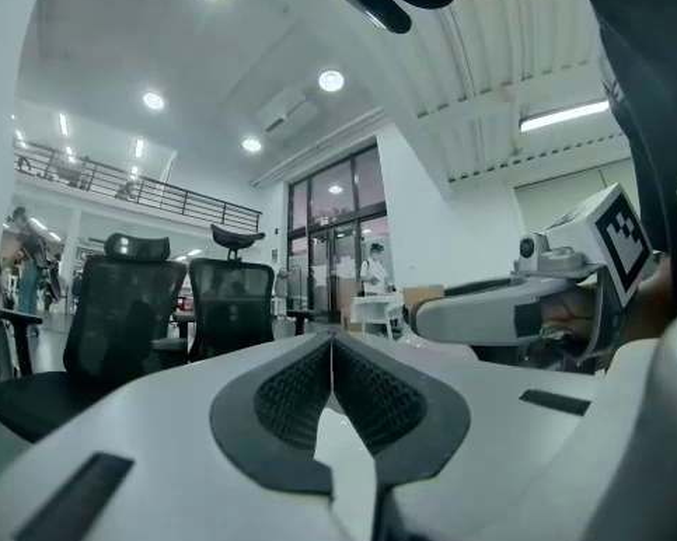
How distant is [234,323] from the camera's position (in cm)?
112.6

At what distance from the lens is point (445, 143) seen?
227.9cm

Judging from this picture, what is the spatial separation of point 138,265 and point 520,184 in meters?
4.668

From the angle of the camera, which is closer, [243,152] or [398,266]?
[398,266]

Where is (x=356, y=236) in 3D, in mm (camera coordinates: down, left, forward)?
(-813, -439, 4969)

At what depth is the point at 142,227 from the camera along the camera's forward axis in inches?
150.26

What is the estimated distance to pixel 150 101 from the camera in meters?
2.646

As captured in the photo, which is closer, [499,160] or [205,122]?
[499,160]

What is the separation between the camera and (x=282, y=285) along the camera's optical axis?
619.6cm

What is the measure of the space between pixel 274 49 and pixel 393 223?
443.0 centimetres

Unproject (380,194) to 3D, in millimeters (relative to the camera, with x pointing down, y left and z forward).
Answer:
(-1771, -1004, 4672)

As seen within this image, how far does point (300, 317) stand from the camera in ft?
3.639

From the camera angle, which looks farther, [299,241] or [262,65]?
[299,241]

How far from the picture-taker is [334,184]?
18.060 ft

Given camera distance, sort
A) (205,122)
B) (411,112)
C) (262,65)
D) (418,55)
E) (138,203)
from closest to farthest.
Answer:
1. (418,55)
2. (411,112)
3. (262,65)
4. (138,203)
5. (205,122)

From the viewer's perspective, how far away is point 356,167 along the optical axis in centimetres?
507.0

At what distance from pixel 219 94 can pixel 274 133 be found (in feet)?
5.982

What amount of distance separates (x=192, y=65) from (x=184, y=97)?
102.0cm

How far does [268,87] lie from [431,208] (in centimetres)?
458.7

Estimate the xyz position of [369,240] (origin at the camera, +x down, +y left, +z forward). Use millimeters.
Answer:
(-688, -717, 4813)

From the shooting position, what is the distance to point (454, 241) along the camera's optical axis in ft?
11.381

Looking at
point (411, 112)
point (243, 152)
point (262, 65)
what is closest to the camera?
point (411, 112)

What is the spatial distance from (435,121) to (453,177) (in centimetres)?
171.6
